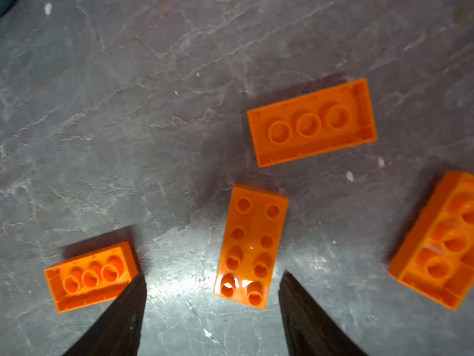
Q: If the robot was trying to centre the orange plate at pixel (x=323, y=121), did its aim overshoot to the left?
A: Yes
Q: Swinging the camera to the left, is the orange plate at pixel (x=323, y=121) lost from view earlier or later than the middle of the current shot?
A: Earlier
